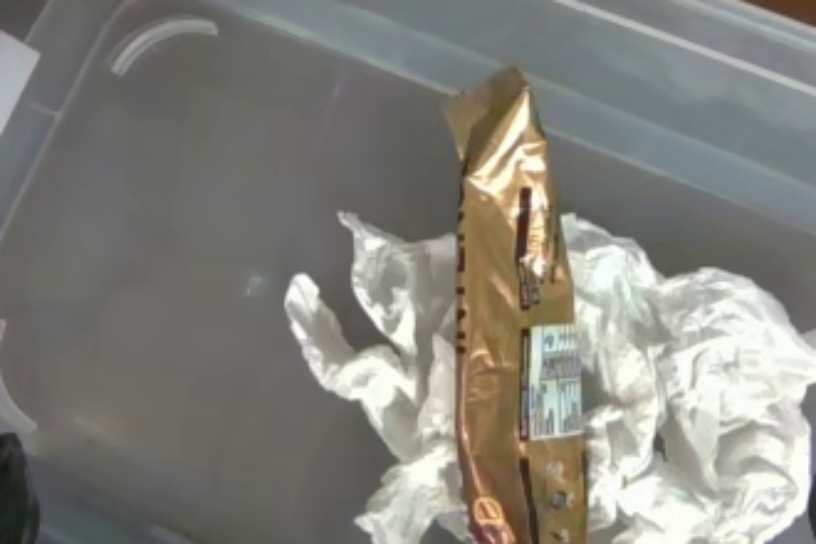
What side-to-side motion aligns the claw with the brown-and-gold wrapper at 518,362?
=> right 24 millimetres
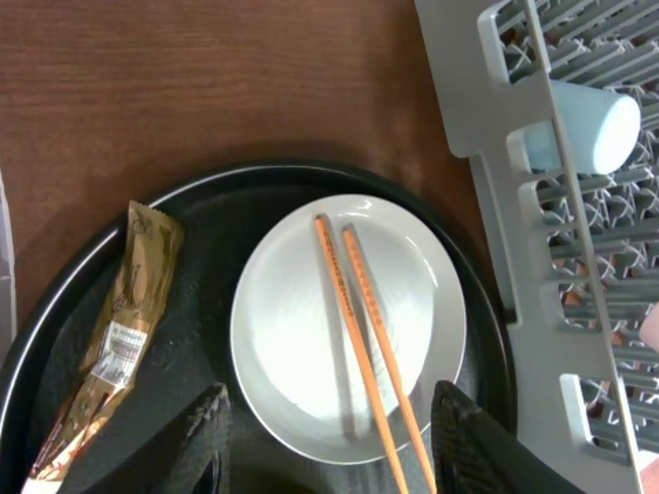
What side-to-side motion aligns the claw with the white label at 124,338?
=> left 113 millimetres
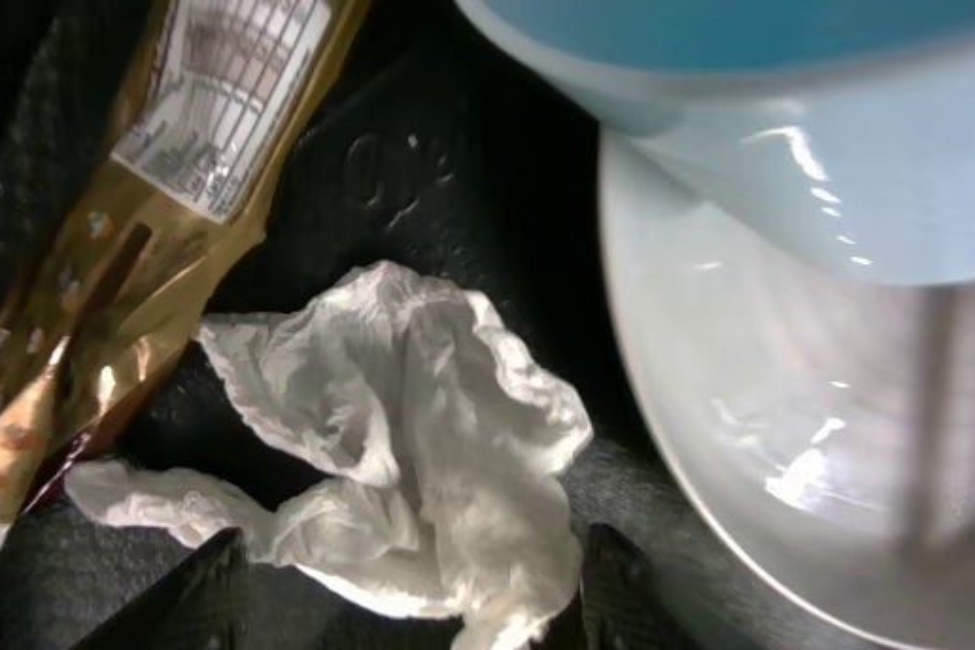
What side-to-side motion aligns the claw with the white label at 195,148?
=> left 27 millimetres
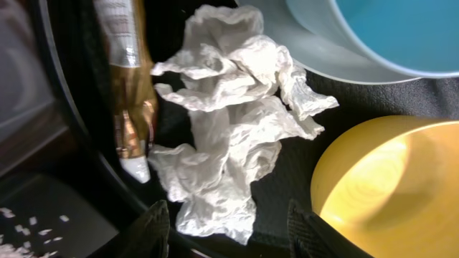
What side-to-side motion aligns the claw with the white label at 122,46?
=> left 50 millimetres
